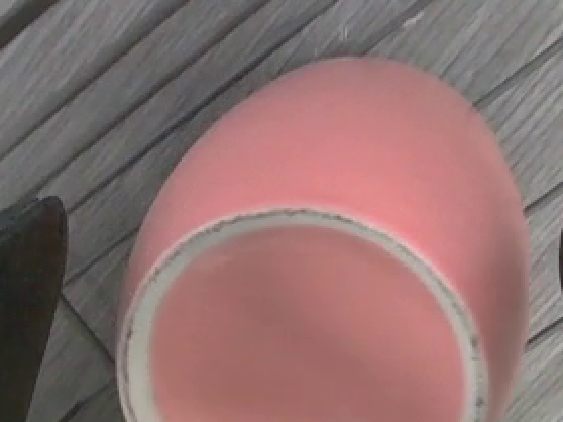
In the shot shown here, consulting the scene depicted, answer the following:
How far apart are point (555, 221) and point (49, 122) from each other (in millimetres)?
155

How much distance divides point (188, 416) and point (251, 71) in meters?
0.14

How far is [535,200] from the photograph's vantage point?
0.25 meters

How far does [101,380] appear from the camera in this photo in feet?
0.94

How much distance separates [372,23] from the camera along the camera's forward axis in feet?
0.81

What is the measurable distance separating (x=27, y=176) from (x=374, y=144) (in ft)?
0.54

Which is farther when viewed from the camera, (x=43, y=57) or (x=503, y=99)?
(x=43, y=57)

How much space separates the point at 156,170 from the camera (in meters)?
0.27

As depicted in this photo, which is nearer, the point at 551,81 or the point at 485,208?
the point at 485,208

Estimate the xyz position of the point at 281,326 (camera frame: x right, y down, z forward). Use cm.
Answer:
(0.0, 1.7, 13.2)

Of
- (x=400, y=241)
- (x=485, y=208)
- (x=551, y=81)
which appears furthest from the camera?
(x=551, y=81)

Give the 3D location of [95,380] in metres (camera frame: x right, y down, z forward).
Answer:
(-0.059, 0.053, 0.286)

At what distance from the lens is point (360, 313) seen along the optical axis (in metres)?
0.13

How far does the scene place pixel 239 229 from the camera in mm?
126

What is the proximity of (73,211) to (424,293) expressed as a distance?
6.76 inches

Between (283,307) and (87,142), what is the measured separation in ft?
0.51

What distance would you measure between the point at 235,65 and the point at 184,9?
0.02 metres

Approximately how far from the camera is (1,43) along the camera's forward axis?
0.27m

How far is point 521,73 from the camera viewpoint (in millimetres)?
243

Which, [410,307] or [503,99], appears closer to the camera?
[410,307]

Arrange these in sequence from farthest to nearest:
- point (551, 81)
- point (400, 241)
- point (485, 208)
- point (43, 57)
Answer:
point (43, 57)
point (551, 81)
point (485, 208)
point (400, 241)

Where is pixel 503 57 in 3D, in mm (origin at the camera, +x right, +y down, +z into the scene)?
(63, -44, 243)

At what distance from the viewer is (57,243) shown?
155mm
